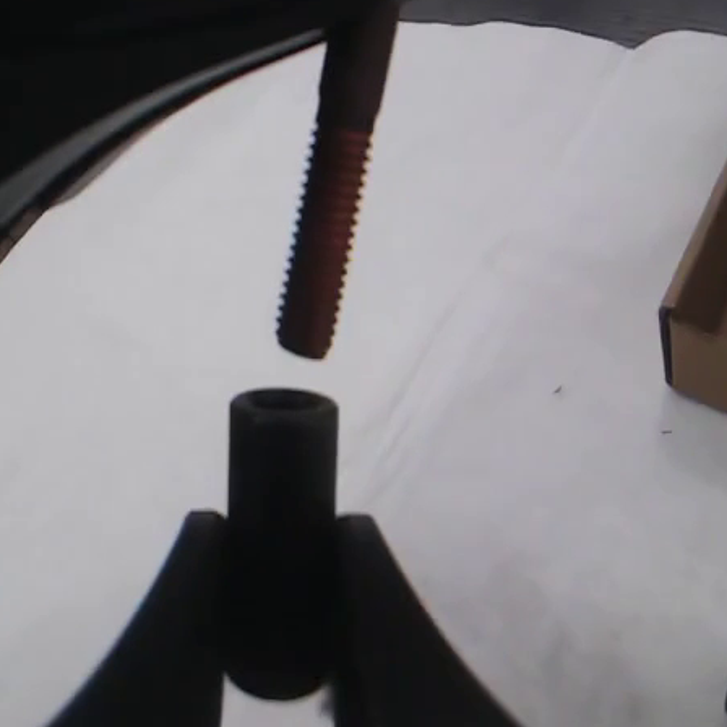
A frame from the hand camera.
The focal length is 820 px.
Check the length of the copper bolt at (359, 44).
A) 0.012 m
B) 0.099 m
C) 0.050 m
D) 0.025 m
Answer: C) 0.050 m
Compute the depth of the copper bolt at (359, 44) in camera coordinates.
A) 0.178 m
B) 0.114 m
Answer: B) 0.114 m
